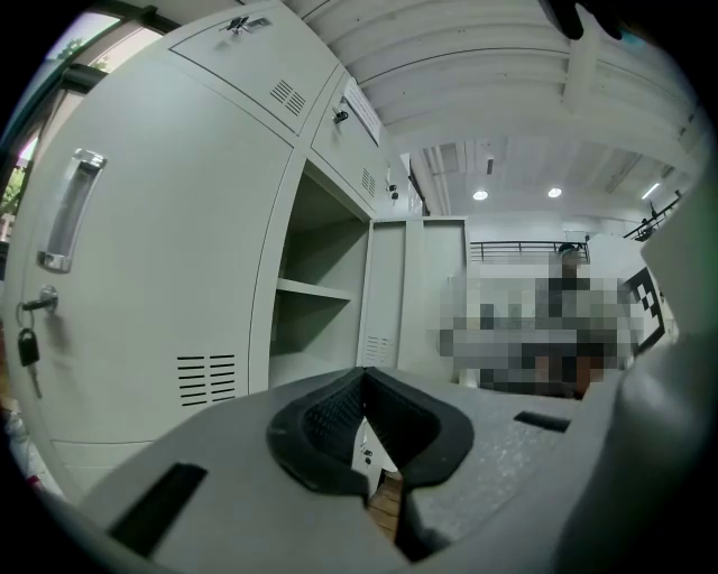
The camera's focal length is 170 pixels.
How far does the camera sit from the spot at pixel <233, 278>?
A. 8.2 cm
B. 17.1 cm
B
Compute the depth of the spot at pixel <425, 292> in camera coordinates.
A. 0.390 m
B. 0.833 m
A
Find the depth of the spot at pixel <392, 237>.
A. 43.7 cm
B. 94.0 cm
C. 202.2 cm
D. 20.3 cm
A
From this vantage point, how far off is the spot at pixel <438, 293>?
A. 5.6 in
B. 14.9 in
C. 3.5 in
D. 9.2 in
B
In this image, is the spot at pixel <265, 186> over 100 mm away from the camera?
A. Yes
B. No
A
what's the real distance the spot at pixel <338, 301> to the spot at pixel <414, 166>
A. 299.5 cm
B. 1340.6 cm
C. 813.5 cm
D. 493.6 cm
D
